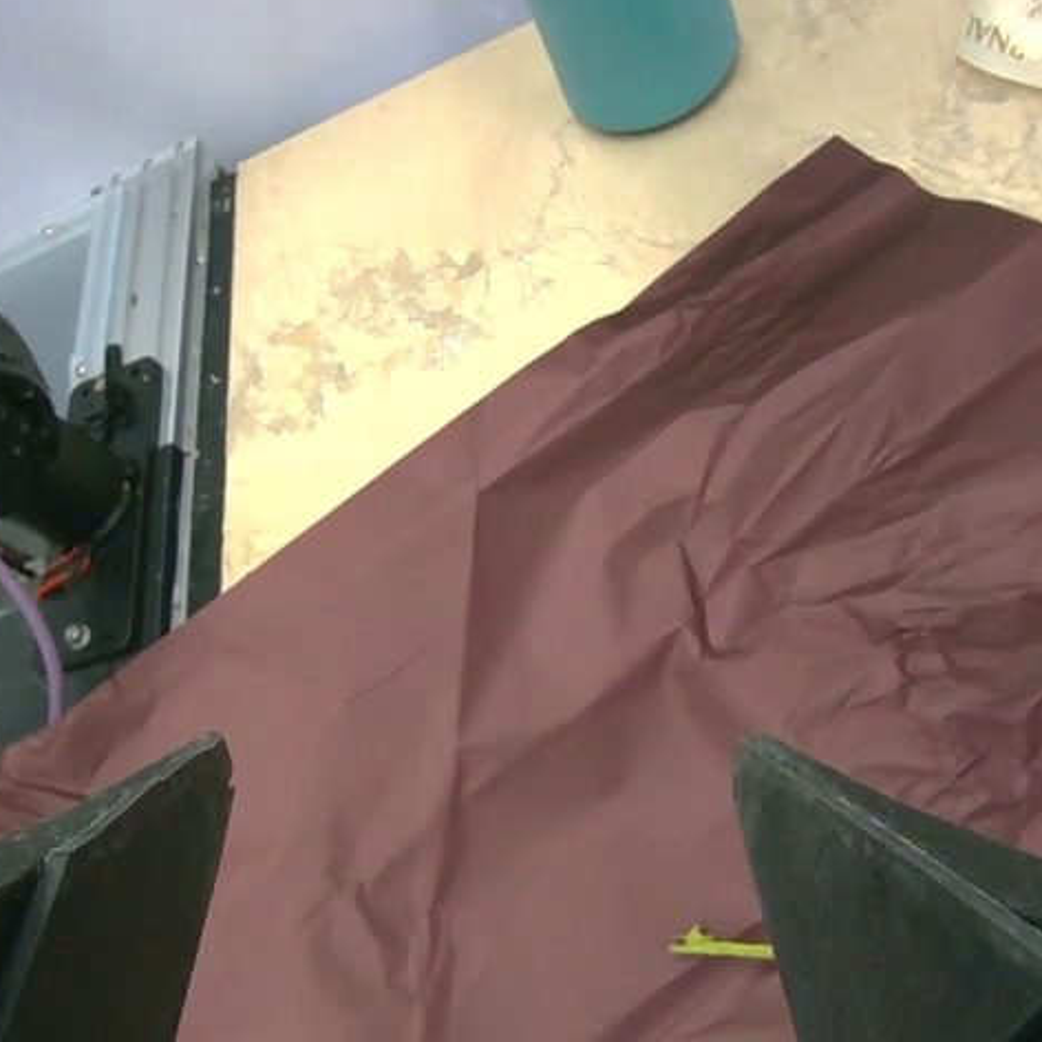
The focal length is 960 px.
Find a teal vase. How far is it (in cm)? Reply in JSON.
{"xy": [639, 36], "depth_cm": 47.2}
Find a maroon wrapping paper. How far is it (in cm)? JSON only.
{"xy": [917, 511], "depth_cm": 36.7}
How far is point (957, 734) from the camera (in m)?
0.334
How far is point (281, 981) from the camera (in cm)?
39.8
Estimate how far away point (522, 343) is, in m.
0.499
